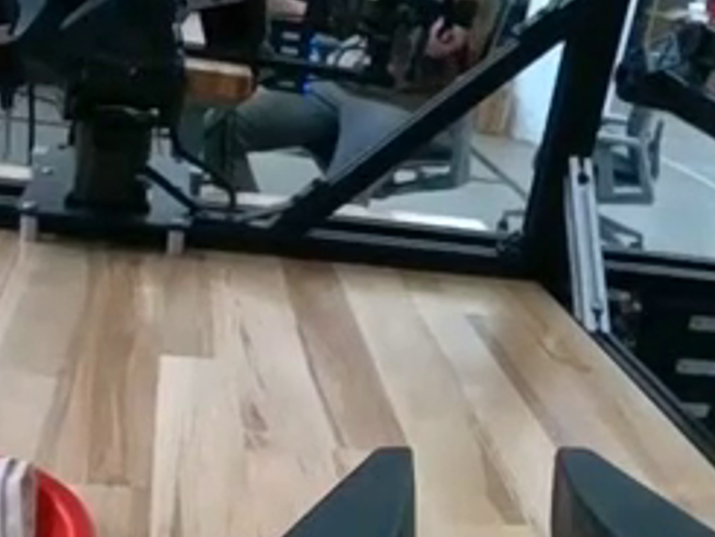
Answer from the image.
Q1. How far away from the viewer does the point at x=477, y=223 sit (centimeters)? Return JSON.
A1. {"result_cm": 91.8}

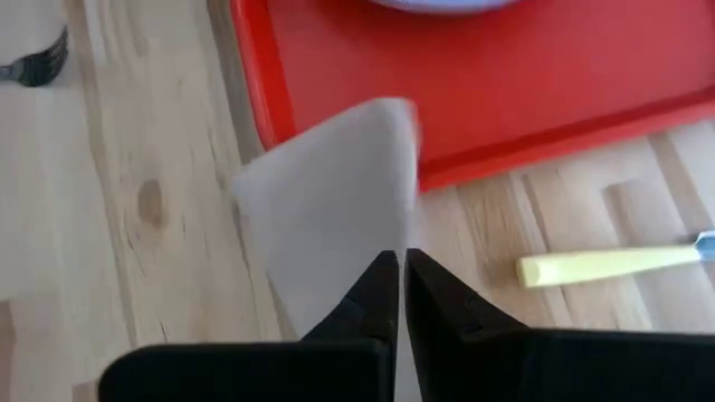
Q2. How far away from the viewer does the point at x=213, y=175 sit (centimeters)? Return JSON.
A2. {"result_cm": 24.3}

